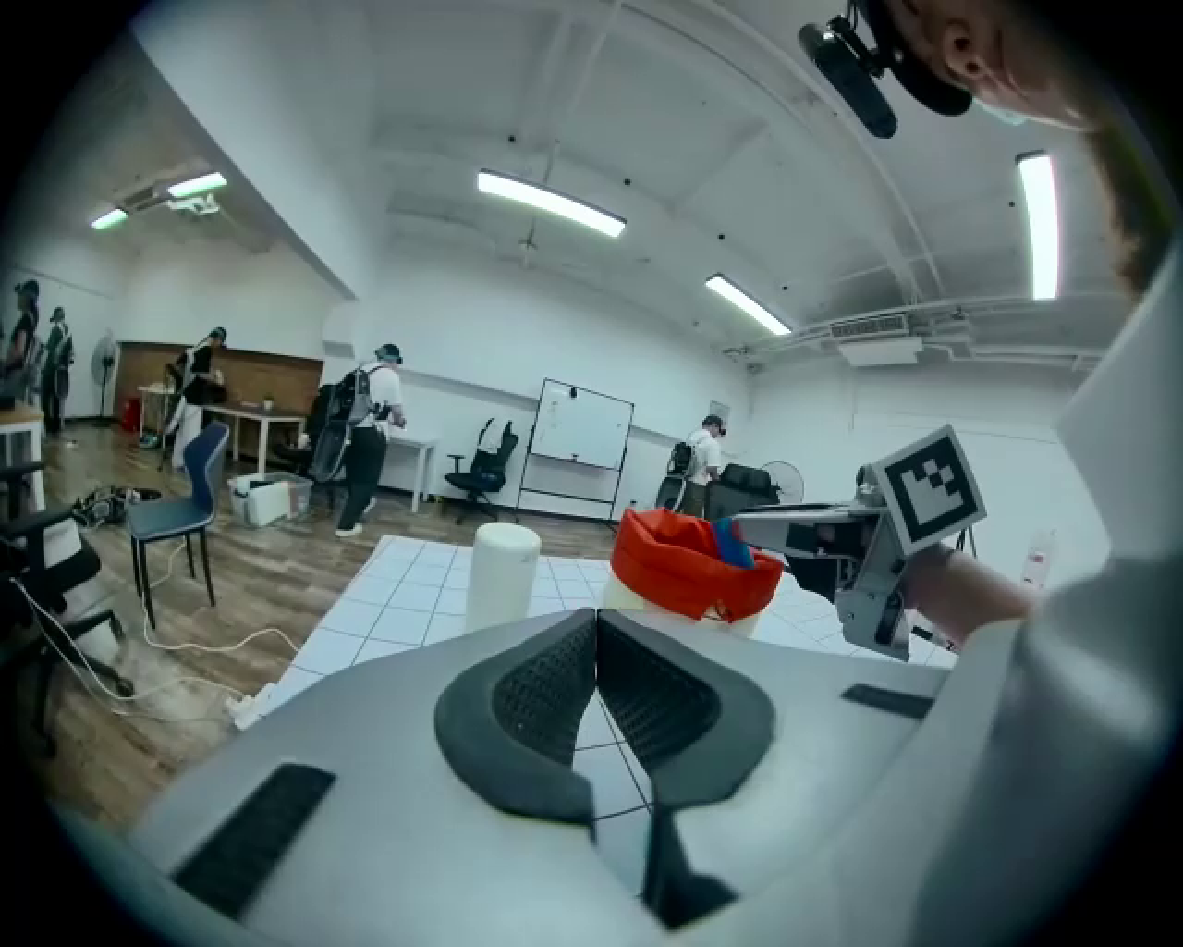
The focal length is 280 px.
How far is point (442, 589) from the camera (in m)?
0.395
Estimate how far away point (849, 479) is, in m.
2.735
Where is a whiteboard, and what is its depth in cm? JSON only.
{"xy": [585, 430], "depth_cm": 331.2}
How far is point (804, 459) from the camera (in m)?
3.330
